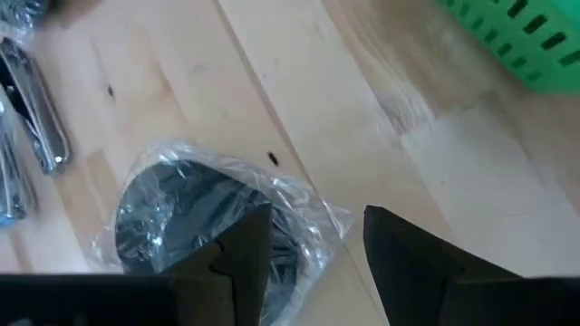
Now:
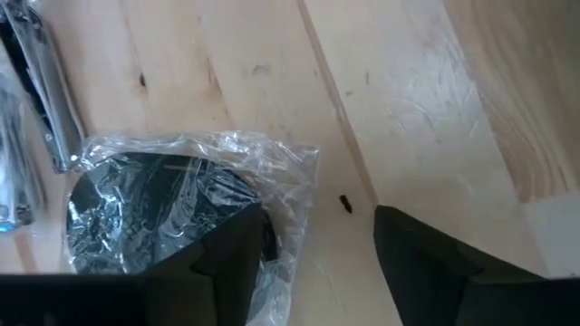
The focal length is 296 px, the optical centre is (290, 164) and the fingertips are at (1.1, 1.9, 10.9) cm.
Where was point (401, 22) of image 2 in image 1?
[295, 19]
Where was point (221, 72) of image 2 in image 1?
[170, 75]
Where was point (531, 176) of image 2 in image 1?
[401, 113]
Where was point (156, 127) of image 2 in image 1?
[123, 126]
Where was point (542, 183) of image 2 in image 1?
[410, 117]
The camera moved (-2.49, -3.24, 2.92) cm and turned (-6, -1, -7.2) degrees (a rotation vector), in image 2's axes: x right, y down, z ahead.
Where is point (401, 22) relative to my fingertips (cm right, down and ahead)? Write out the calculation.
In image 1: (295, 19)
Lens distortion: small
Without the rotation = (295, 19) rotated by (6, 1, 7.2) degrees = (322, -20)
Disparity in x = 322 - 401 = -79 px
Pixels from centre = 322 - 290 = 32 px
Depth = (focal length · move right - pixels from centre · move ahead) / disparity = (296 · (-2.49) - 32 · 2.92) / (-79) = (-737.04 - 93.44) / (-79) = -830.48 / (-79) = 10.5 cm
Right of the camera = (x - centre x) · depth / focal length = (401 - 290) · 10.5 / 296 = 3.9 cm
Down from the camera = (y - centre y) · depth / focal length = (22 - 164) · 10.5 / 296 = -5.0 cm
Offset = (right, down, depth) - fingertips = (3.9, -5.0, 10.5) - (1.1, 1.9, 10.9) = (2.8, -6.9, -0.4) cm
Between the fingers? no
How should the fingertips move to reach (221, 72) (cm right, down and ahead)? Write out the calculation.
In image 1: (170, 75)
Lens distortion: small
Without the rotation = (170, 75) rotated by (6, 1, 7.2) degrees = (186, 26)
Disparity in y = 26 - 72 = -46 px
Pixels from centre = 26 - 164 = -138 px
Depth = (focal length · move down - pixels from centre · move ahead) / disparity = (296 · (-3.24) - (-138) · 2.92) / (-46) = (-959.04 - (-402.96)) / (-46) = -556.08 / (-46) = 12.1 cm
Right of the camera = (x - centre x) · depth / focal length = (221 - 290) · 12.1 / 296 = -2.8 cm
Down from the camera = (y - centre y) · depth / focal length = (72 - 164) · 12.1 / 296 = -3.8 cm
Offset = (right, down, depth) - fingertips = (-2.8, -3.8, 12.1) - (1.1, 1.9, 10.9) = (-3.9, -5.7, 1.2) cm
Between the fingers? no
